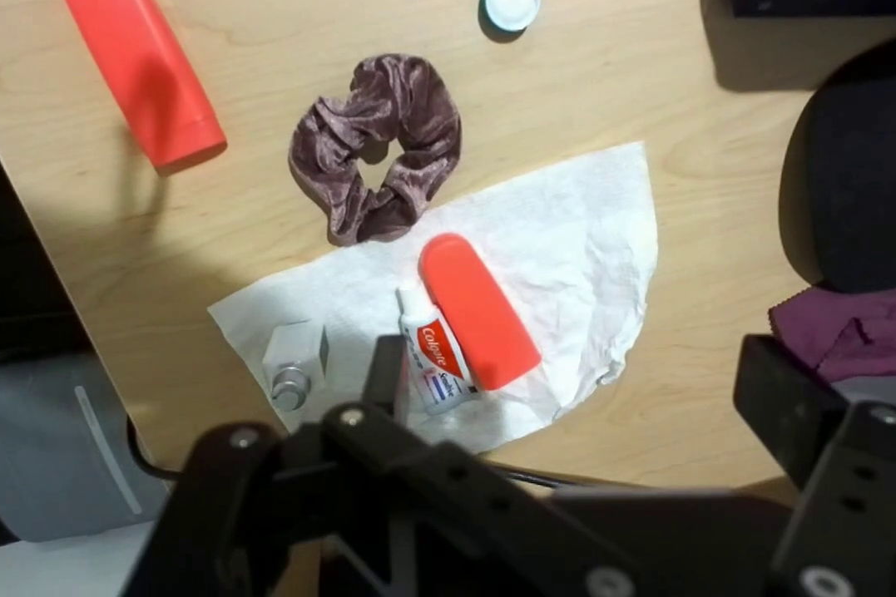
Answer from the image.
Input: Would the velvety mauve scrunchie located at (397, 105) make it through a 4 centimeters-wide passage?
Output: no
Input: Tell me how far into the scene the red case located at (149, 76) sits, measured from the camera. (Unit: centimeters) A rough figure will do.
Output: approximately 30 centimeters
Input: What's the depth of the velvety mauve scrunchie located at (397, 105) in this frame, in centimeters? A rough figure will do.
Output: approximately 32 centimeters
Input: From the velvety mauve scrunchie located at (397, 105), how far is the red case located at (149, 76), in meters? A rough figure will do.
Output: approximately 0.12 meters
